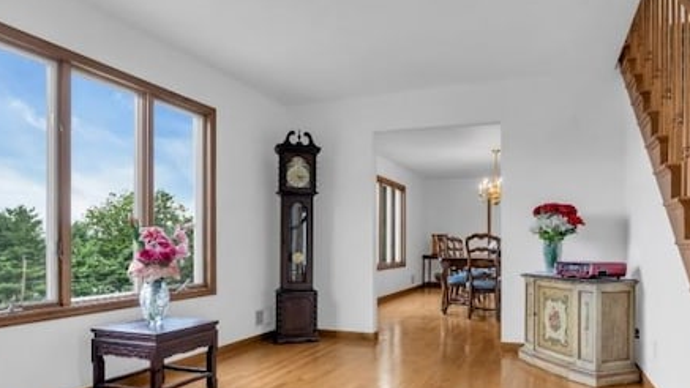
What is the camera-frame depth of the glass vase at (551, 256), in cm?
420.7
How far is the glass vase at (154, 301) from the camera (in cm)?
327.0
